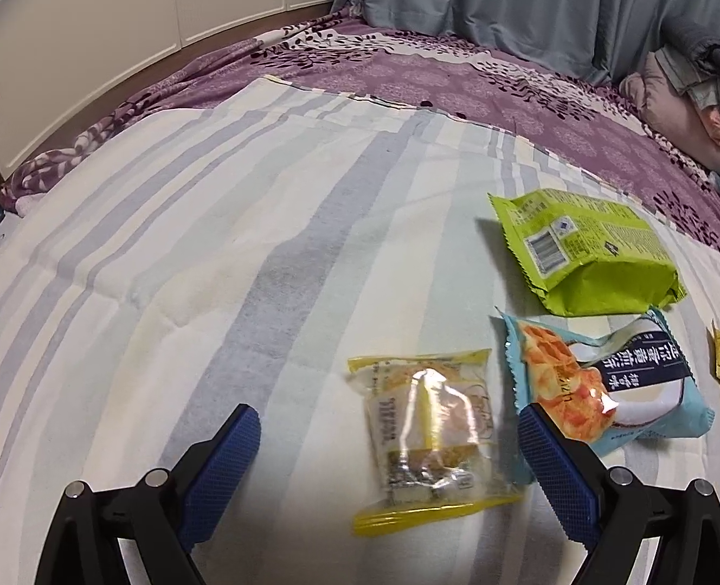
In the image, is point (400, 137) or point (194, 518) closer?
point (194, 518)

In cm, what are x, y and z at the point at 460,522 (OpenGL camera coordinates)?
(3.4, -8.1, -9.3)

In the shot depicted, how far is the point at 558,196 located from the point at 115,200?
12.57 inches

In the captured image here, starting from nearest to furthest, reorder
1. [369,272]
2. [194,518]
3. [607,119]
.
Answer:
[194,518] → [369,272] → [607,119]

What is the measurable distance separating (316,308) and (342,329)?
16mm

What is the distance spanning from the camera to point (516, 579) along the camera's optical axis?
0.08m

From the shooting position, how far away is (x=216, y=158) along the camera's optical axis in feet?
0.82

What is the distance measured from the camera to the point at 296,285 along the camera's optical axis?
15.6 centimetres

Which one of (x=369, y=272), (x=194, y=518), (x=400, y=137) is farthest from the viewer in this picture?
(x=400, y=137)

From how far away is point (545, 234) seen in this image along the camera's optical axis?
159 mm

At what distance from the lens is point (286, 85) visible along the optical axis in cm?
48.3

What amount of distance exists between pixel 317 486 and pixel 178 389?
0.07 meters

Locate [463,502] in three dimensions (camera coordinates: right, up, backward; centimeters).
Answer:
(3.5, -7.4, -9.6)

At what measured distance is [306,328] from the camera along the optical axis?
0.14 m

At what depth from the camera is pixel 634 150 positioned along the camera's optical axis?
0.54m

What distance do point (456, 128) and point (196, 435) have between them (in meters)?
0.47

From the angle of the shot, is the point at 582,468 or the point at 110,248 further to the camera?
the point at 110,248

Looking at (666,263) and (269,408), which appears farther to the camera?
(666,263)

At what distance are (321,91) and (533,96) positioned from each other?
1.597 feet

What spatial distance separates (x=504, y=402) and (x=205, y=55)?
2.752 feet

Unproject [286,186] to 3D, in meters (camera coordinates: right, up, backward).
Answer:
(-0.051, 0.073, -0.218)

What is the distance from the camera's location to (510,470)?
105 mm

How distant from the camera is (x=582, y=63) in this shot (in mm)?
778
